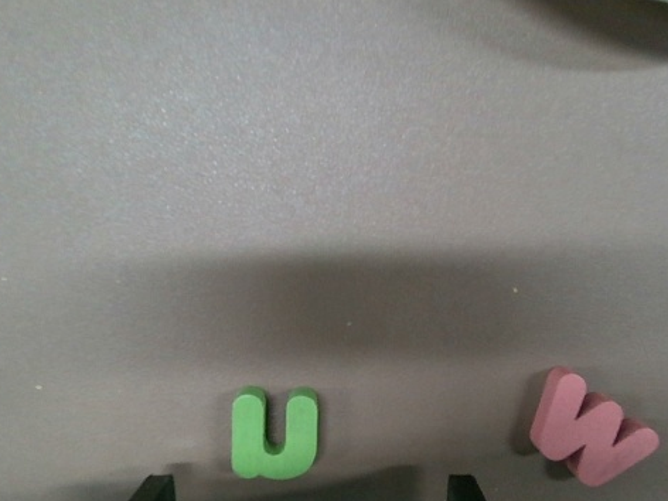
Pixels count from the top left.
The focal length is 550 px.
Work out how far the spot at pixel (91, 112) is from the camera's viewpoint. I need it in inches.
I'd estimate 5.8 inches.

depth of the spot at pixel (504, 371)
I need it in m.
It's 0.155 meters away.

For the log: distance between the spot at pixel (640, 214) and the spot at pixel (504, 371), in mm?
Straight line: 58 millimeters.

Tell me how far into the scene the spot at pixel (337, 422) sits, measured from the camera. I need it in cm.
The spot at pixel (337, 422) sits about 15.4 centimeters away.

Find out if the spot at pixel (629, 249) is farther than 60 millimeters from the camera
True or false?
true

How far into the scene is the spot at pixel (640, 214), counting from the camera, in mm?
Looks like 153 millimeters.

